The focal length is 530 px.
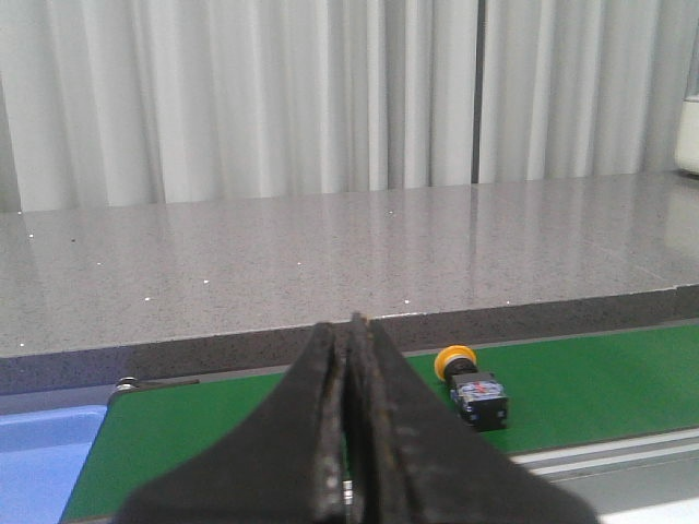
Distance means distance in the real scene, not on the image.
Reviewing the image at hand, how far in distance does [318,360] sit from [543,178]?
1279mm

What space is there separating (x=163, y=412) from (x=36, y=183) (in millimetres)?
817

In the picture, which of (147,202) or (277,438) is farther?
(147,202)

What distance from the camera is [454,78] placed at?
3.833 feet

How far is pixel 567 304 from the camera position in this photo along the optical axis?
59.6cm

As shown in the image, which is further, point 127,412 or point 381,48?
point 381,48

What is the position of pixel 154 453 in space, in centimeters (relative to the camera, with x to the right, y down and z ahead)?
(-15.0, 16.5, 41.3)

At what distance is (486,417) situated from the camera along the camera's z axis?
1.371 feet

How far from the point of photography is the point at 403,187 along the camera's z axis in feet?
4.061

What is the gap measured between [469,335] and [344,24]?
30.43 inches

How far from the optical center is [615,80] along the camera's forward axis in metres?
1.245

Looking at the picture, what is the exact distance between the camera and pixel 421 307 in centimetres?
58.5

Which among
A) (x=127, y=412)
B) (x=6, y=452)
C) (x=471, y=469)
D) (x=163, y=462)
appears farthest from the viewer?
(x=6, y=452)

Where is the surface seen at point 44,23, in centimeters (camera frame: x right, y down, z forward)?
(-57.7, -40.4, 101.7)

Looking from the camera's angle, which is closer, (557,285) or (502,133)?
(557,285)

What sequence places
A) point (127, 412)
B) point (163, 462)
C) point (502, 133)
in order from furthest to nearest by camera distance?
1. point (502, 133)
2. point (127, 412)
3. point (163, 462)

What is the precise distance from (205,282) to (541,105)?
0.877 metres

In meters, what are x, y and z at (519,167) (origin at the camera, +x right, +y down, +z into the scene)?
(0.397, -0.165, 1.262)

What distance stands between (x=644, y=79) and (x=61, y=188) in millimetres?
1283

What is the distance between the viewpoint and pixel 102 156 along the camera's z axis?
1.097 metres

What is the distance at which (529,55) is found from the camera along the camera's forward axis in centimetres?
118.7

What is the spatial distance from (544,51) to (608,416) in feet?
3.100

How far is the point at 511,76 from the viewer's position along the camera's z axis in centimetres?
120.0
